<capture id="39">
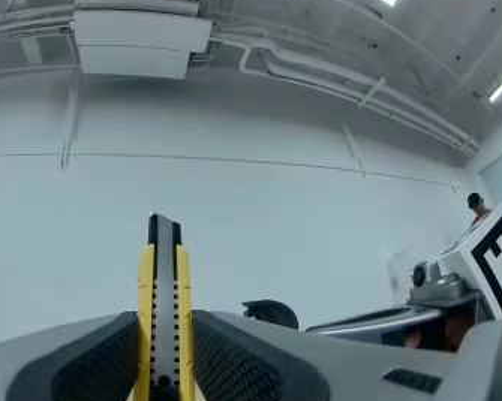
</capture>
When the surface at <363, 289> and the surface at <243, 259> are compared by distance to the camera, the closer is the surface at <243, 259>.
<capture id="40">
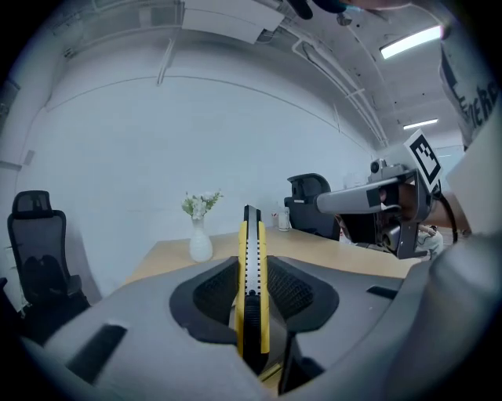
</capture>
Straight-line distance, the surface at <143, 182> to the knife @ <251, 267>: 3.1 feet.
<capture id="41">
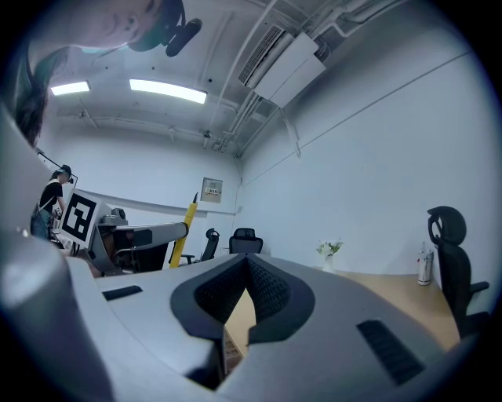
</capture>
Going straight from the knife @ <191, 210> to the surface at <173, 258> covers 0.3 feet.
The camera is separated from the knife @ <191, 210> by 0.6 feet.
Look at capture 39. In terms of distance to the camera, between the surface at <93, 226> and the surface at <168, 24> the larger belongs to the surface at <168, 24>.
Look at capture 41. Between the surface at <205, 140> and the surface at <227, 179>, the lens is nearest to the surface at <205, 140>.
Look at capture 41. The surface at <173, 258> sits 0.5 feet from the camera.
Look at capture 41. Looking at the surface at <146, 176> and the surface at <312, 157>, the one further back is the surface at <146, 176>.
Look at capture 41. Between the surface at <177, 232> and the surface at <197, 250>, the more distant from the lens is the surface at <197, 250>.
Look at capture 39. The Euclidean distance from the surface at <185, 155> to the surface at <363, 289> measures 5.3 feet.
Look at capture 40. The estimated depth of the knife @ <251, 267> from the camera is 0.3 feet.
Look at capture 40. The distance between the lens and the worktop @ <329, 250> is 1.5 feet.
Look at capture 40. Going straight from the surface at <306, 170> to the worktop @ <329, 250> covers 3.2 feet.
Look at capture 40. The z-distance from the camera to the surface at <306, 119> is 4.1 feet.
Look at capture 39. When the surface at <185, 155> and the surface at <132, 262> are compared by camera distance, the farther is the surface at <185, 155>.
